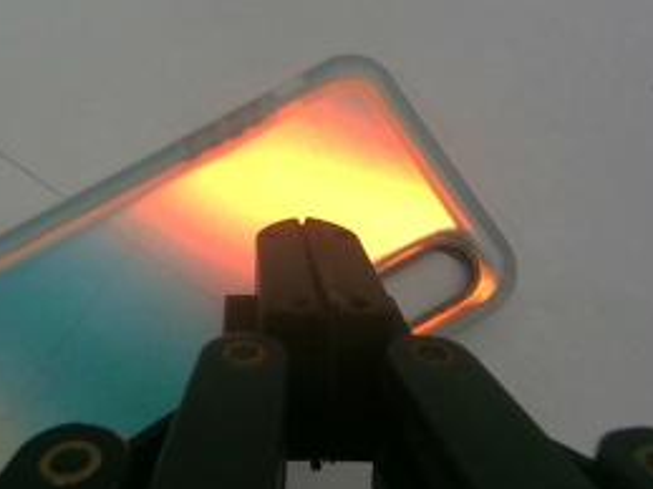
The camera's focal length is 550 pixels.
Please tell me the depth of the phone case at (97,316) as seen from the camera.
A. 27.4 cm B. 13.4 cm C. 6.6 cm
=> B
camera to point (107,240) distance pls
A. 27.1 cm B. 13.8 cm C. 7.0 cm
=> B
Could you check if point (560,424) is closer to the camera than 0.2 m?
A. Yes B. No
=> A
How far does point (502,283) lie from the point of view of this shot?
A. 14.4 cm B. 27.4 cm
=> A
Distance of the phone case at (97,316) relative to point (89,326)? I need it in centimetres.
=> 0.3 cm
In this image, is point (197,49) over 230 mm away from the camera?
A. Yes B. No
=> B
